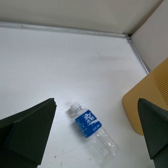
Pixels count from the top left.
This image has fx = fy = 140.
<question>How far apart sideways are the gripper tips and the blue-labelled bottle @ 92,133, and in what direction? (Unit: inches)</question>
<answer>0.8 inches left</answer>
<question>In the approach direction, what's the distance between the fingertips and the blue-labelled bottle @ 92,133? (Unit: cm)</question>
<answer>6.9 centimeters</answer>
